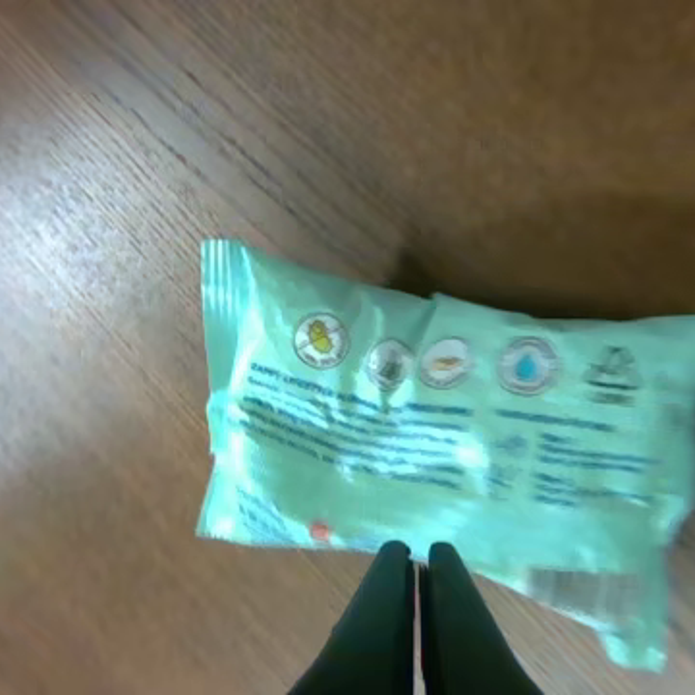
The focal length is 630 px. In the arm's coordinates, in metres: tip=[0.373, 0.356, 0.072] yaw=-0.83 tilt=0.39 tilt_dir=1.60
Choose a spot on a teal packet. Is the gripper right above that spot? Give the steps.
Teal packet: at (427, 421)
Spot straight below the gripper: (476, 472)
Gap right in the image: about -0.011 m
Gap up in the image: about 0.012 m
Image right, in the arm's axes = (cos(yaw), sin(yaw)) = (cos(-0.83), sin(-0.83)) = (0.675, -0.738)
Image up, in the arm's axes = (-sin(yaw), cos(yaw)) = (0.738, 0.675)
Move = gap right * image right + gap up * image up = -0.011 * (0.675, -0.738) + 0.012 * (0.738, 0.675) = (0.001, 0.016) m
Target = tip + move = (0.373, 0.356) + (0.001, 0.016) = (0.374, 0.372) m
Distance to move = sqrt(0.001^2 + 0.016^2) = 0.016 m
Lined up (within 0.02 m)? 0.016 < 0.02, so yes
